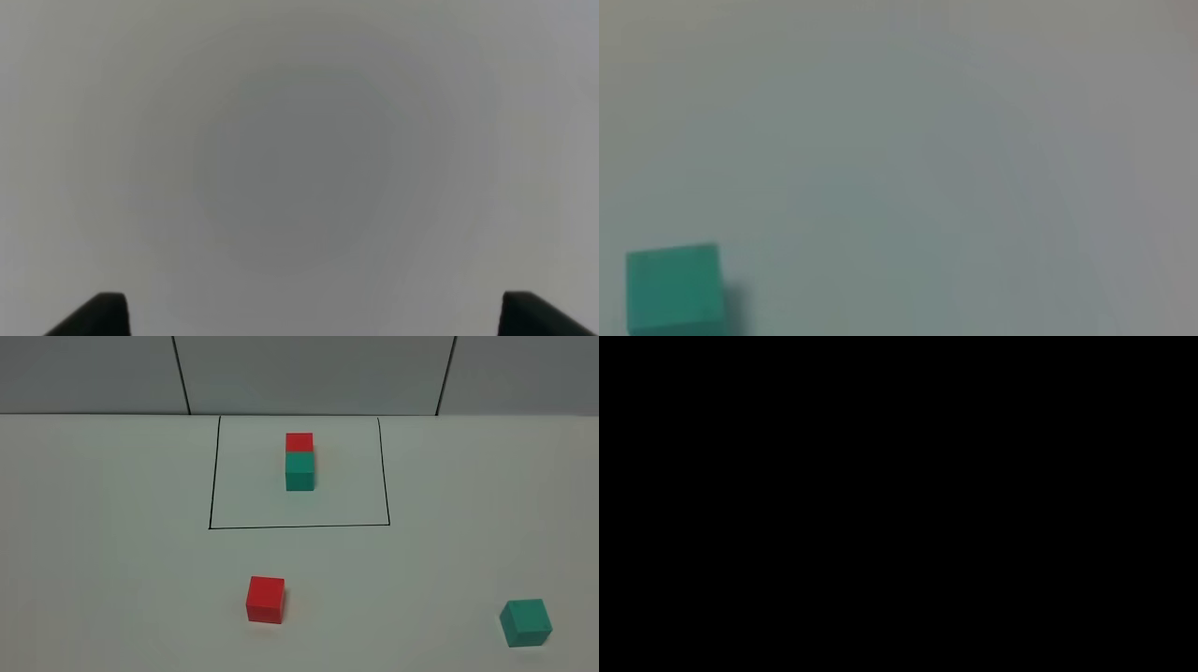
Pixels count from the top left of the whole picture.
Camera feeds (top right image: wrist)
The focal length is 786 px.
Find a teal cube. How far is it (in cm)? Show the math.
Position in the image: (678, 308)
Endpoints: (626, 316), (727, 304)
Size in the image = √((727 − 626)² + (316 − 304)²) = 102 px
Real size ≈ 4.0 cm
Depth = focal length × real size / size in the image = 786 × 4.0 / 102 = 30.8 cm
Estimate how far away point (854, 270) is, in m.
0.376
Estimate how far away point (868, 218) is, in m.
0.394
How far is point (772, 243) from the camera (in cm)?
38.7
